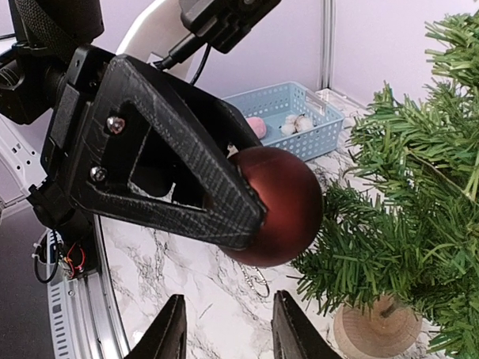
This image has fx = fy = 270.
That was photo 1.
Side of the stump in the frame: right.
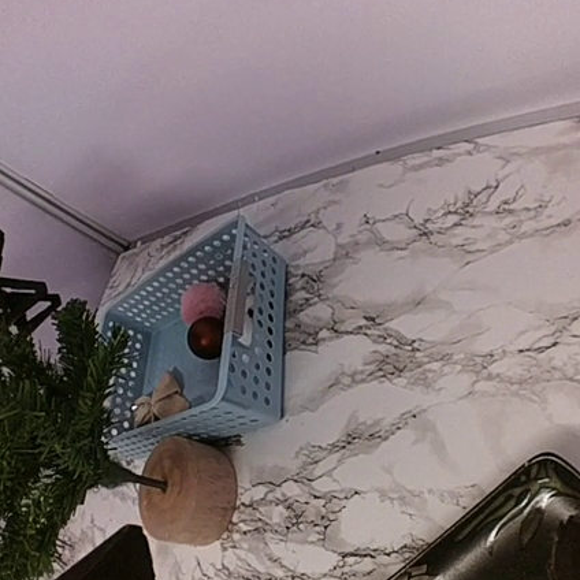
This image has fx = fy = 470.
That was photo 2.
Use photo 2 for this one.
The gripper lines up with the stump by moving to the left.
